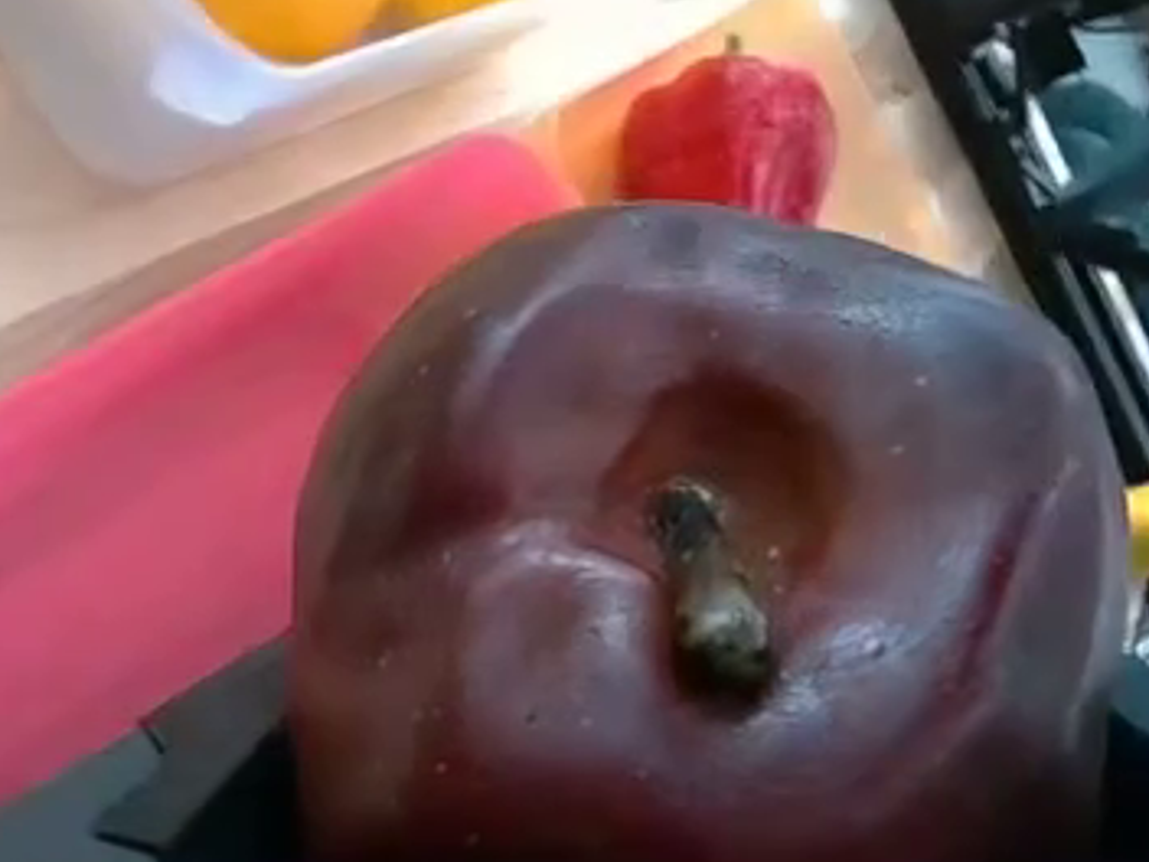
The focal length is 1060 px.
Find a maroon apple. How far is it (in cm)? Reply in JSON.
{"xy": [709, 615], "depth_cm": 6.6}
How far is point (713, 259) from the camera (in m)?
0.080
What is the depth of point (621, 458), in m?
0.075
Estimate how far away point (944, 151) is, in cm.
60.8
